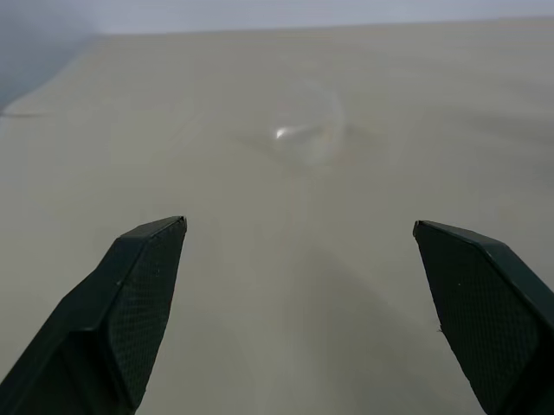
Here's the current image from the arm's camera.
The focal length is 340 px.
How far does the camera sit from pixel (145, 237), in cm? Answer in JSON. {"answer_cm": 7.4}
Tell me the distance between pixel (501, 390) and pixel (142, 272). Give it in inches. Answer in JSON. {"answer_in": 2.9}
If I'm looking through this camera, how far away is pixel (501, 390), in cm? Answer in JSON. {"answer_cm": 6.4}
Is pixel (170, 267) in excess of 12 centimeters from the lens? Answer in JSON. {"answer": false}
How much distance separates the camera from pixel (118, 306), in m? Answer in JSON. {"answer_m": 0.060}
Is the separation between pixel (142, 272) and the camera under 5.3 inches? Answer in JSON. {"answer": true}
